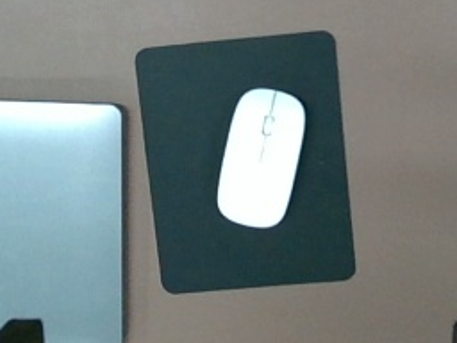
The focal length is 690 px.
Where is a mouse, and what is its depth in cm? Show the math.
Pixel: (263, 159)
Edge pixels: (246, 226), (275, 90)
Apparent size = √((275 - 246)² + (226 - 90)²) = 139 px
Actual size ≈ 11.3 cm
Depth = focal length · actual size / apparent size = 690 · 11.3 / 139 = 56.1 cm
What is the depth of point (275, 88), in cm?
56.6
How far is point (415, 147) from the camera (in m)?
0.569
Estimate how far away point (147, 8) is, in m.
0.561
